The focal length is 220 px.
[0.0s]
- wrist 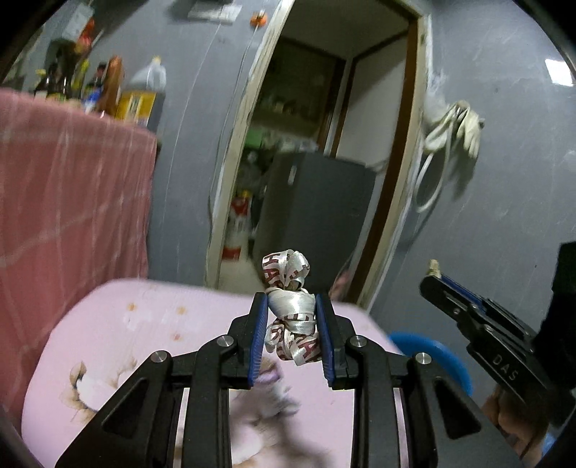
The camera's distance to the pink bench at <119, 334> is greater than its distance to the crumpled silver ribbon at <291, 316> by 6.7 cm.
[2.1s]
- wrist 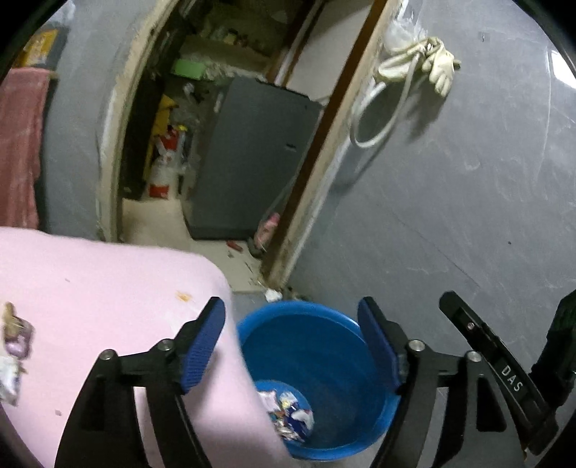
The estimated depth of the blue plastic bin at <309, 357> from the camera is 41.7 cm.
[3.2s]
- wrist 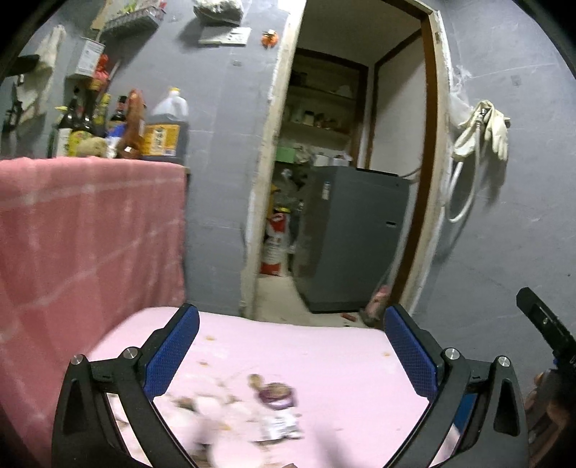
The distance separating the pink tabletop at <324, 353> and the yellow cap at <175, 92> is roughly 75.7 cm.
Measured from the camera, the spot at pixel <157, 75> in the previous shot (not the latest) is 82.3 cm away.
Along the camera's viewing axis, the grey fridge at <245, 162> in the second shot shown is 97.7 cm out.
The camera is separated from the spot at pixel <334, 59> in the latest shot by 155.5 cm.
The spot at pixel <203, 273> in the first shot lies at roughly 71.0 cm from the camera.
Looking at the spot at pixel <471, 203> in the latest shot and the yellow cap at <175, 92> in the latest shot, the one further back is the spot at pixel <471, 203> in the latest shot.
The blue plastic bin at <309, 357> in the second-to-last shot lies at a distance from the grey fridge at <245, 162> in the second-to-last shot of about 86.9 cm.
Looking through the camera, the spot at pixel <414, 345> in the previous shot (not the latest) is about 6.9 cm away.
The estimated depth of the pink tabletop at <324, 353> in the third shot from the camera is 29.7 cm.
